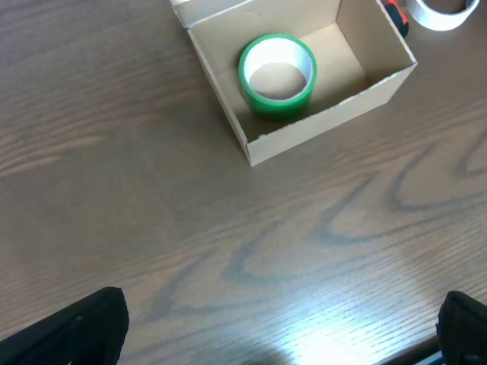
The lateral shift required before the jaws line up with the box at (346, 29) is 3.3 inches to the right.
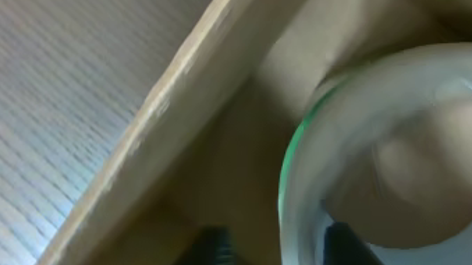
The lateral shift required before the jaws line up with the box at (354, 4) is 1.2 inches to the right.
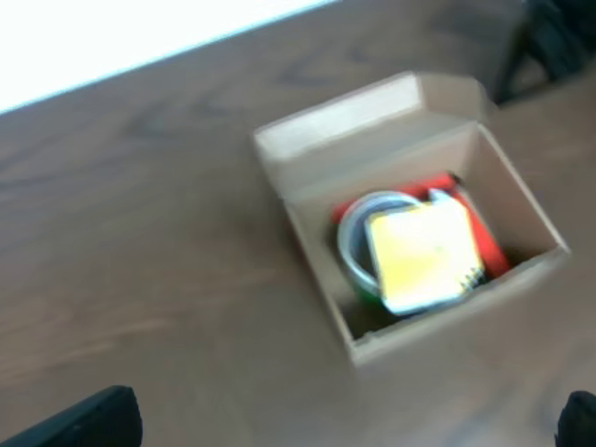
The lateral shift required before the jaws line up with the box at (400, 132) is 2.1 inches to the right.
